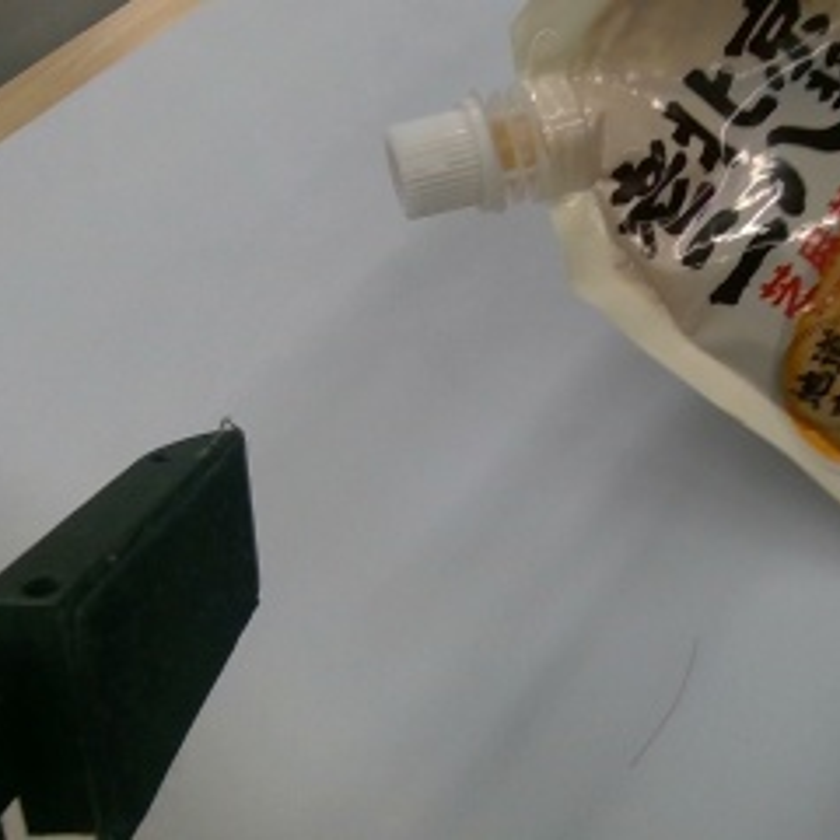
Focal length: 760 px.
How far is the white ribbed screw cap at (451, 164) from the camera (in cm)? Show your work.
True span ≈ 1.8 cm
Endpoints: (397, 181), (491, 152)
Span in pixels = sqrt((491 - 397)^2 + (181 - 152)^2) = 98 px
Distance = focal length * true span / span in pixels = 760 * 1.8 / 98 = 14.0 cm
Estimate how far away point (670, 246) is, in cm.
14.7
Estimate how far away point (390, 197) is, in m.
0.264
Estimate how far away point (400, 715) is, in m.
0.173
